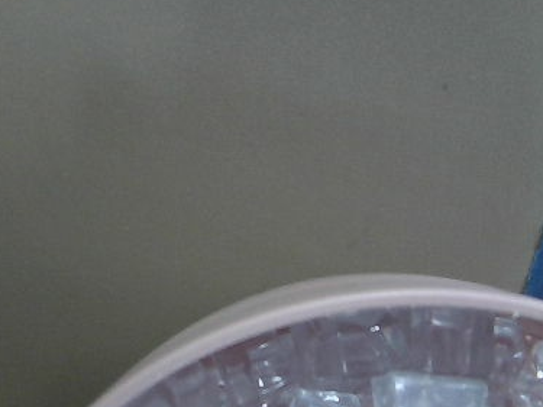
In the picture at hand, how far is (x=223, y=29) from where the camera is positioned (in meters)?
0.218

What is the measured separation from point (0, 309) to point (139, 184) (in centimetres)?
6.7

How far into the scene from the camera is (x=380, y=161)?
228mm

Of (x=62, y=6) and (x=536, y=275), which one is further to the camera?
(x=536, y=275)

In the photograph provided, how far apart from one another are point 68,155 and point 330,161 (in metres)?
0.089

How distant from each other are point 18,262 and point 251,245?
81 millimetres

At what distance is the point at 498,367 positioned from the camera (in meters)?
0.185

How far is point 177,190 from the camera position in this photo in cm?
22.7

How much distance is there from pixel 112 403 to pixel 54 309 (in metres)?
0.108

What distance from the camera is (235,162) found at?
0.226 m

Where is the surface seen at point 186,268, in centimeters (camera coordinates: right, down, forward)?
(-3.0, 2.3, 23.2)

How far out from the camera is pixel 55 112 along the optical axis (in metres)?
0.221

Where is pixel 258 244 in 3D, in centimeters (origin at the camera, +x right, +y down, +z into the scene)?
(-0.5, 1.4, 23.2)

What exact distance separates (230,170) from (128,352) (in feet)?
0.245

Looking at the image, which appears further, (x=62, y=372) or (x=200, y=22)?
(x=62, y=372)

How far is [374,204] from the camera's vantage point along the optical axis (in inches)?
9.09

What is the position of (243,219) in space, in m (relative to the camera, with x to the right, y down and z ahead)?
(-0.010, 0.005, 0.230)

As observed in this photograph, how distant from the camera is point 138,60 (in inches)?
8.60

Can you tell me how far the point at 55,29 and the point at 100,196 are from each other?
57 millimetres

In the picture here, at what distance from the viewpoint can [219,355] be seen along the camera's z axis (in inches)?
7.34

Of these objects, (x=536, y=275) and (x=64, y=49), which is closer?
(x=64, y=49)
